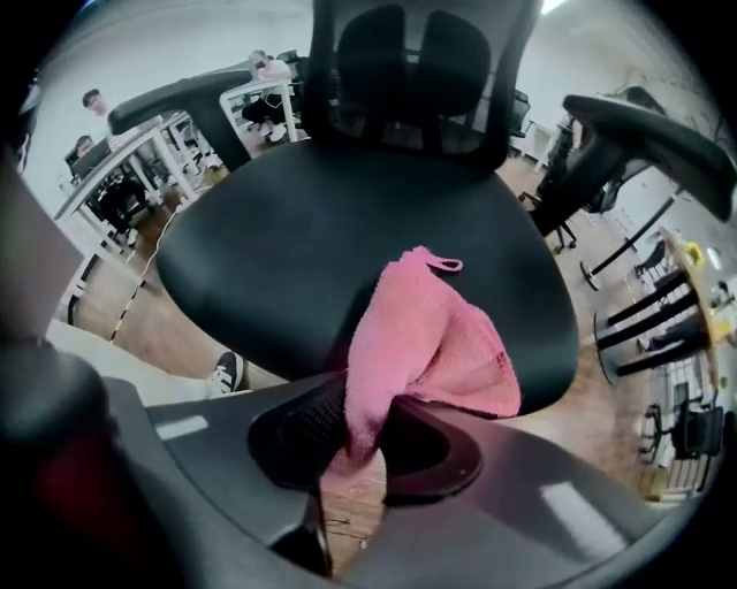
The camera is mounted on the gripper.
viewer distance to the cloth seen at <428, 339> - 3.8 in
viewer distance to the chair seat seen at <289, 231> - 5.9 in
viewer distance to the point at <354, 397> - 3.3 in
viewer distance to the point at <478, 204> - 7.1 in
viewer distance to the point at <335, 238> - 5.7 in
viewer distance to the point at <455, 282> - 4.8 in
